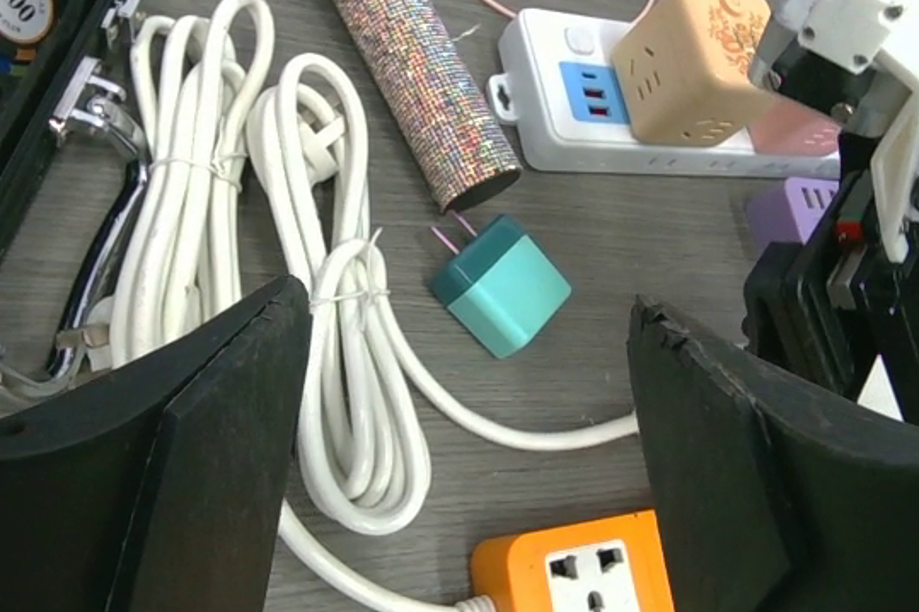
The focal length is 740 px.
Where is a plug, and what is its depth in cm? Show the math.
Location: (502, 288)
Edges: (452, 314), (529, 237)
Apparent size = √((529 − 452)² + (314 − 237)²) = 109 px
Actual size ≈ 4.5 cm
Depth = focal length × actual size ÷ apparent size = 740 × 4.5 ÷ 109 = 30.6 cm
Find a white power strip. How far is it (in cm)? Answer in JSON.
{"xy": [556, 99], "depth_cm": 34.5}
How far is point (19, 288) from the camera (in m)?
0.24
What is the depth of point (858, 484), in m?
0.06
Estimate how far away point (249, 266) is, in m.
0.28
